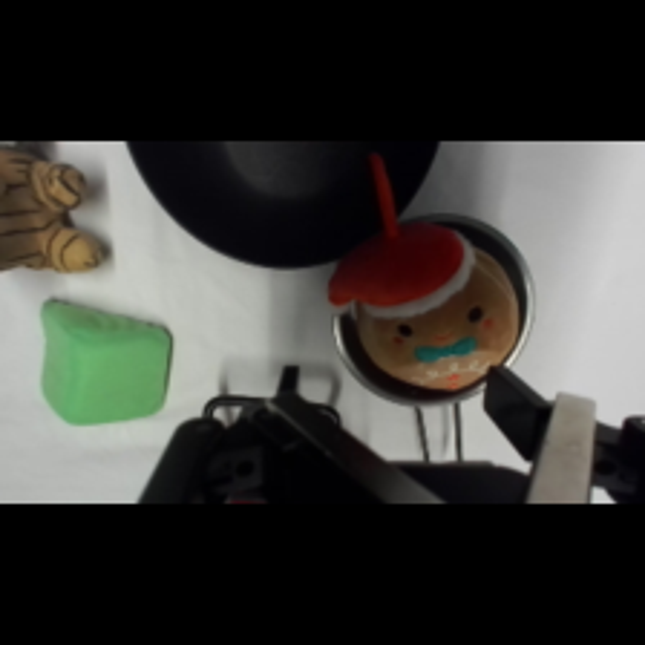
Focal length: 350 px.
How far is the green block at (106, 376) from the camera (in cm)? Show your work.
Real size ≈ 8.3 cm
Opposite edges: (106, 312), (106, 421)
Size in pixels = 421 - 312 = 109 px
Distance = focal length * real size / size in pixels = 350 * 8.3 / 109 = 26.7 cm
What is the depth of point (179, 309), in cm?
27.3
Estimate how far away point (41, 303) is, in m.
0.27
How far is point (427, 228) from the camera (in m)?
0.18
